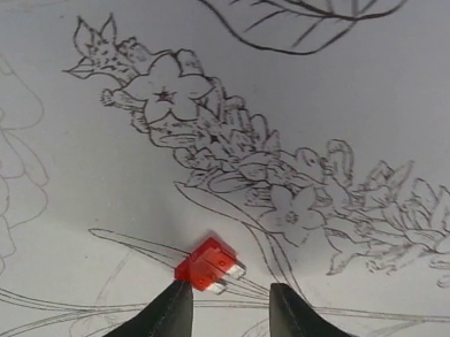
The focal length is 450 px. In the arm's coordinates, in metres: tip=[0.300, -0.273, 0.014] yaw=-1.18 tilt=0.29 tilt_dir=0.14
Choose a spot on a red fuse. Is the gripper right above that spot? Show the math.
Red fuse: pixel (213, 262)
Where the gripper would land: (213, 278)
Error right in the picture ≈ 0.000 m
Error up in the picture ≈ 0.007 m
Picture right, in the arm's axes = (cos(yaw), sin(yaw)) = (cos(-1.18), sin(-1.18)) = (0.381, -0.925)
Picture up, in the arm's axes = (-sin(yaw), cos(yaw)) = (0.925, 0.381)
Move = error right × picture right + error up × picture up = 0.000 × (0.381, -0.925) + 0.007 × (0.925, 0.381) = (0.006, 0.003) m
Goal = tip + move = (0.300, -0.273) + (0.006, 0.003) = (0.306, -0.270) m
Length of the move = √(0.006² + 0.003²) = 0.007 m
Lined up (within 0.02 m)? 0.007 < 0.02, so yes
